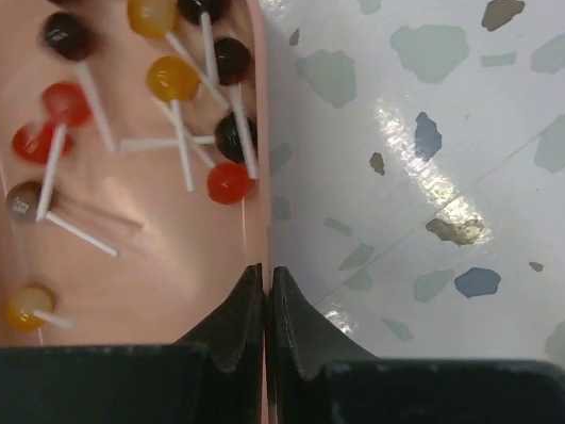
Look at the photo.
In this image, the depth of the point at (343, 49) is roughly 139mm.
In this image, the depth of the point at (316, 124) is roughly 145mm.
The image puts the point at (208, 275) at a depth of 158mm.
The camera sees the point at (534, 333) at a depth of 156mm.
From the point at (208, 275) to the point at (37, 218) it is 65mm.
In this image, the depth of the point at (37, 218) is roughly 150mm.
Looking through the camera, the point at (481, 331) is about 158mm away.
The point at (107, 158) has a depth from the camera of 148mm.
